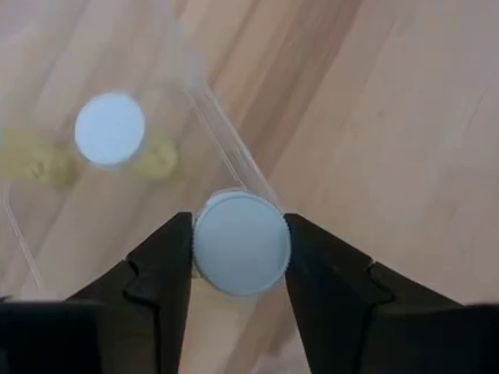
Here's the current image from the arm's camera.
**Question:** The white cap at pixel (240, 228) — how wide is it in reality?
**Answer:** 0.9 inches

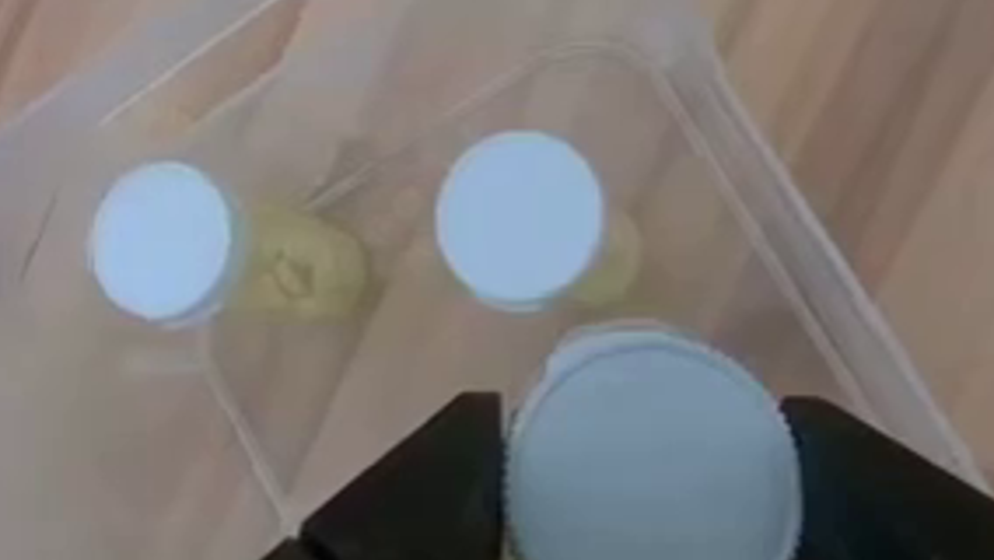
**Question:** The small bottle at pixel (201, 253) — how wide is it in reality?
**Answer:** 0.8 inches

